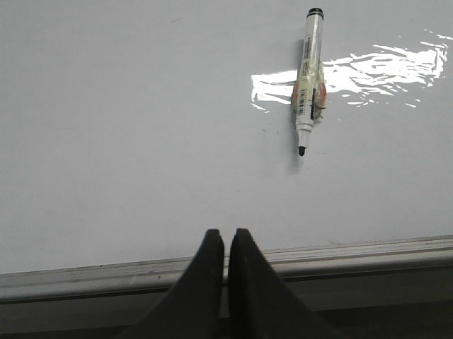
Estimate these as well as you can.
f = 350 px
Your fingertips get to the marker if you move the hand 72 mm to the right, 19 mm up and 197 mm forward.
